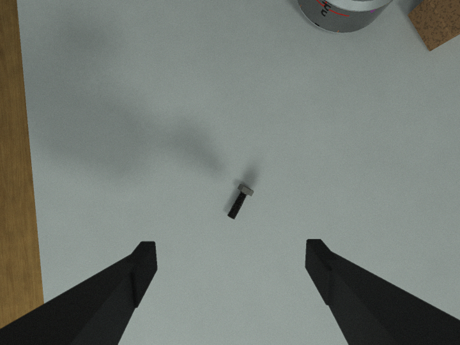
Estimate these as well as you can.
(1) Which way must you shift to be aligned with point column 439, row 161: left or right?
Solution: To reach point column 439, row 161, the hand has to go right.
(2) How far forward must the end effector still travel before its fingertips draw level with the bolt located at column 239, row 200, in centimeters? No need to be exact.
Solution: Measured along the approach axis, the fingertips are short of the bolt located at column 239, row 200 by 8 centimeters.
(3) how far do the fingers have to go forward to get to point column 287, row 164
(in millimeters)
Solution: The fingertips would draw level with point column 287, row 164 after a forward move of 98 millimeters.
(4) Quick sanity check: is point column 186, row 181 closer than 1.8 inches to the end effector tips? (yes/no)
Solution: no
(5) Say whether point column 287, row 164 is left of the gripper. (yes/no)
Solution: no
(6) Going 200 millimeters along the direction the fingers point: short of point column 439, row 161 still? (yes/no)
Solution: no
